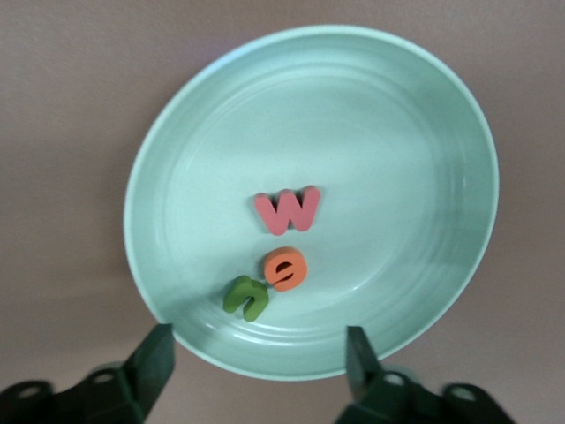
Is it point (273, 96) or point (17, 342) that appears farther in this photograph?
point (17, 342)

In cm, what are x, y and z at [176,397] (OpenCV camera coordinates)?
(-7.6, 12.8, 23.7)

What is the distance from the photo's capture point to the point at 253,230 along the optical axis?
195 mm

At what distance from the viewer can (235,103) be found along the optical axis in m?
0.163

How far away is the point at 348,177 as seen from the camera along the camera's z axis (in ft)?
0.632

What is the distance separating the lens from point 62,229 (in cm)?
18.0

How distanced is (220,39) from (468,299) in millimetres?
237

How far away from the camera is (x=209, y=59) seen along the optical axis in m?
0.163

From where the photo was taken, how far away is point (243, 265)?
20.2 centimetres

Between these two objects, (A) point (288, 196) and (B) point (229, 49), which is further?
(A) point (288, 196)

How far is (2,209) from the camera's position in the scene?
0.171 m

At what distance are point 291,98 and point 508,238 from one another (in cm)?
18.1

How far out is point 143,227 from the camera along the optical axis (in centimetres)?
16.7

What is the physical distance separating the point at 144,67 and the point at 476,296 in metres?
0.260

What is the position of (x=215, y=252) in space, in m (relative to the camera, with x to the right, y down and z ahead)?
(-0.039, 0.022, 0.195)

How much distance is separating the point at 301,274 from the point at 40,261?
14.5 centimetres

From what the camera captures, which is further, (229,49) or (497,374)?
(497,374)
